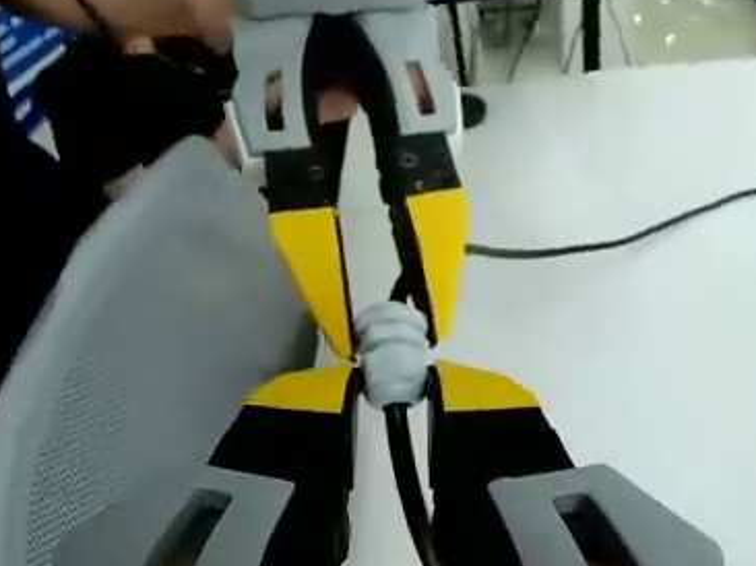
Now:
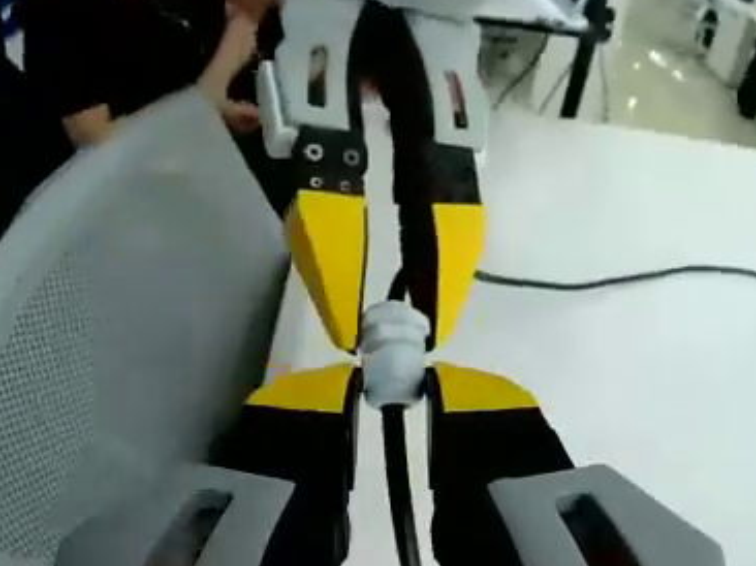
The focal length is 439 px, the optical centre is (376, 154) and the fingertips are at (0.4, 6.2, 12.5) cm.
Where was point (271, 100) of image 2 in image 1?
[236, 136]
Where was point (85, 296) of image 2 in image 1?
[127, 342]
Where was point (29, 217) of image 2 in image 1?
[63, 281]
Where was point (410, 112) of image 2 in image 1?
[378, 111]
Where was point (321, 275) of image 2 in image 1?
[303, 289]
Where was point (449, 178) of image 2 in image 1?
[421, 168]
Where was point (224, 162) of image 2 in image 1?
[238, 196]
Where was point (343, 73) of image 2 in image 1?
[299, 92]
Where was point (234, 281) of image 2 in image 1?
[277, 304]
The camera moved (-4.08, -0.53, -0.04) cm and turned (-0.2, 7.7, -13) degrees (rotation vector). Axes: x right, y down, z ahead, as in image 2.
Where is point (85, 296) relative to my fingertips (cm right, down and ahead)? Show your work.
Match in image 1: (127, 342)
Lens distortion: too large to triangulate
Depth by eye: about 20.0 cm
Right of the camera: about -16.5 cm
Down from the camera: about 8.1 cm
Offset = (right, down, depth) - fingertips = (-16.5, 8.1, 20.0) - (0.4, 6.2, 12.5) = (-16.9, 1.9, 7.5) cm
Is that point where the fingertips would close? no
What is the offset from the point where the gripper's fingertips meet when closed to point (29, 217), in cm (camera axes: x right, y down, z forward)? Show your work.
Match in image 1: (63, 281)
Lens distortion: too large to triangulate
Depth by eye: about 17.7 cm
Right of the camera: about -18.4 cm
Down from the camera: about 3.3 cm
Offset = (right, down, depth) - fingertips = (-18.4, 3.3, 17.7) - (0.4, 6.2, 12.5) = (-18.8, -2.9, 5.2) cm
Is that point where the fingertips would close? no
